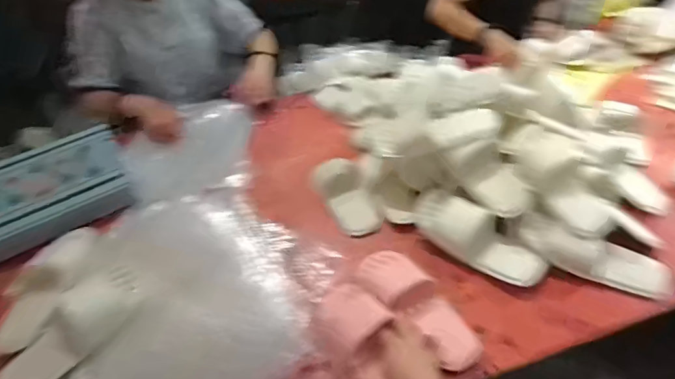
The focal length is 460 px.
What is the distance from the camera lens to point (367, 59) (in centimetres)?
135.4

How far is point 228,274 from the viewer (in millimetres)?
803

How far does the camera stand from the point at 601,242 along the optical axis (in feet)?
2.504

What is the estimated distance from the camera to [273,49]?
142.3 centimetres

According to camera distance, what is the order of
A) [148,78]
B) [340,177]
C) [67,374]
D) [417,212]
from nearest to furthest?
[67,374] → [417,212] → [340,177] → [148,78]

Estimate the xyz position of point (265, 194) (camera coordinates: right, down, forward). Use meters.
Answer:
(-0.149, 0.008, 0.932)

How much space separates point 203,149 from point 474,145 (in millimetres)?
647

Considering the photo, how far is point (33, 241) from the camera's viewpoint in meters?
0.899

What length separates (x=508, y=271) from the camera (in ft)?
2.594

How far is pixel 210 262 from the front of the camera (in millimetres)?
802

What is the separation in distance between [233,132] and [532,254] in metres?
0.742

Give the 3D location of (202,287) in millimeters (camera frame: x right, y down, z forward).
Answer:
(-235, 168, 796)

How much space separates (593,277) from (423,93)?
17.39 inches

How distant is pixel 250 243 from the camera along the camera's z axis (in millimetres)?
823

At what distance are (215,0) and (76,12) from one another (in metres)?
0.366

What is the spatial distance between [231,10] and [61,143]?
0.593 m

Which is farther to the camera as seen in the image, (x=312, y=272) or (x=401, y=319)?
(x=312, y=272)

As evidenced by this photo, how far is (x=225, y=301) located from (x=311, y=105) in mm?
564

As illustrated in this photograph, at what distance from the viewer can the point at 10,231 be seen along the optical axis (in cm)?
87.1

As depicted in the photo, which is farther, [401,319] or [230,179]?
[230,179]

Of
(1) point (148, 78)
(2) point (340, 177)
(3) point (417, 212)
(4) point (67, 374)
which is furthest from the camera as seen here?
(1) point (148, 78)

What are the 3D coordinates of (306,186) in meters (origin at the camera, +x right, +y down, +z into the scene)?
(-0.068, -0.007, 0.970)

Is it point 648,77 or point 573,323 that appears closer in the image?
point 573,323
